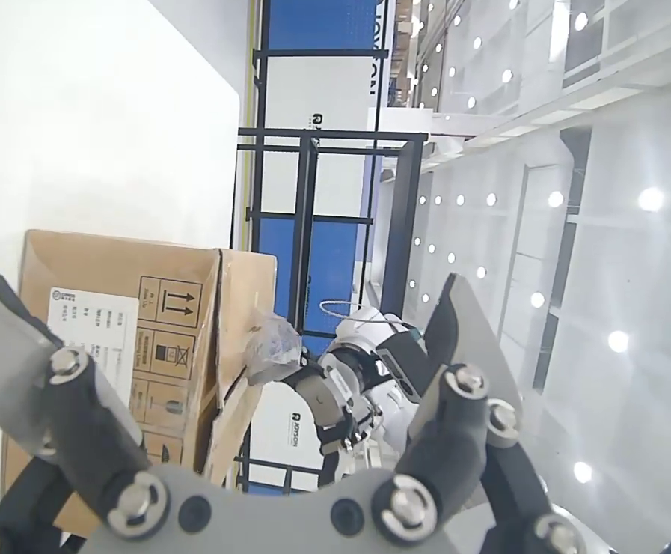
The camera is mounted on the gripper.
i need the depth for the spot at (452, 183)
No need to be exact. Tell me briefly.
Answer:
Roughly 6.9m from the viewpoint.
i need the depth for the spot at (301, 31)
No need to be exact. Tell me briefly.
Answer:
Roughly 2.8m from the viewpoint.
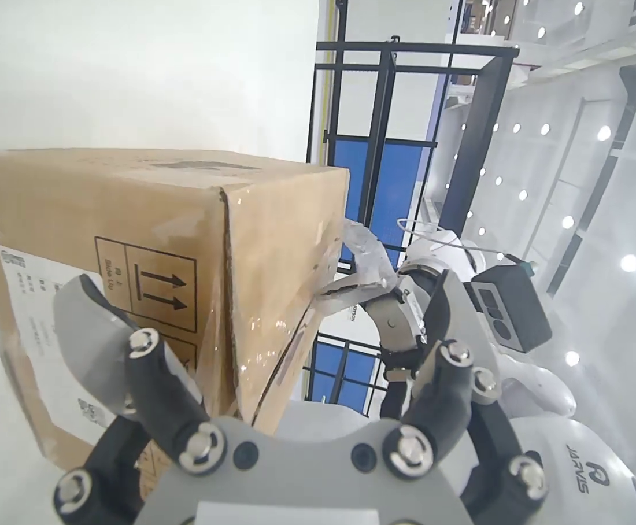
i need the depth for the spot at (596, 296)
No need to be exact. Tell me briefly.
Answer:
Roughly 3.8m from the viewpoint.
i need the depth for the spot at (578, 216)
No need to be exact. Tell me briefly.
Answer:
Roughly 4.2m from the viewpoint.
